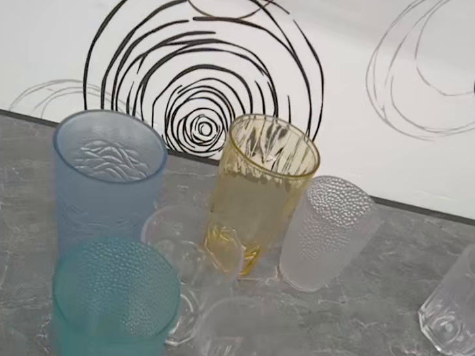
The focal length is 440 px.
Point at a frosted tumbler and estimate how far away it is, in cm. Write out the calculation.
Pixel: (334, 240)
Endpoints: (292, 284), (357, 186)
Size in the image = √((357 − 292)² + (284 − 186)²) = 118 px
Real size ≈ 11.5 cm
Distance from the camera = focal length × real size ÷ size in the image = 440 × 11.5 ÷ 118 = 42.9 cm
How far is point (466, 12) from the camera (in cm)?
50.0
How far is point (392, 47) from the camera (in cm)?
52.8
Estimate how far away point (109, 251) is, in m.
0.302
